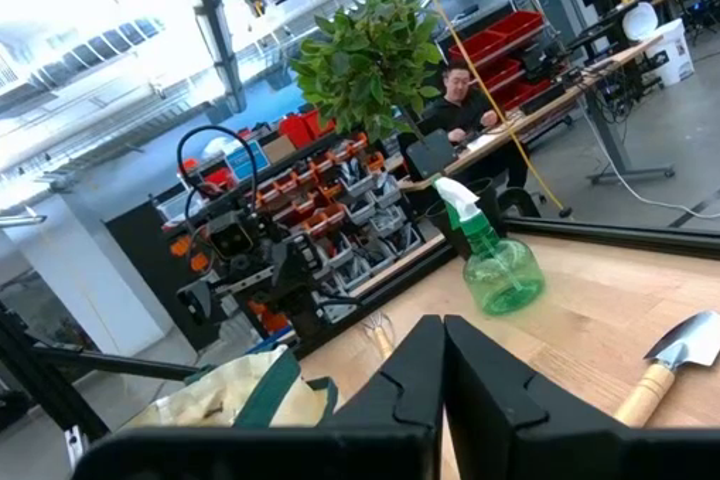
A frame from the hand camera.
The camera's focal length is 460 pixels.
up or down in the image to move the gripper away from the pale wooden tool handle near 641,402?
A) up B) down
A
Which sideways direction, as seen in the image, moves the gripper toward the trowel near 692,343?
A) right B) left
A
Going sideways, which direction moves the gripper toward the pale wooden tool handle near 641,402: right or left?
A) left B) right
B
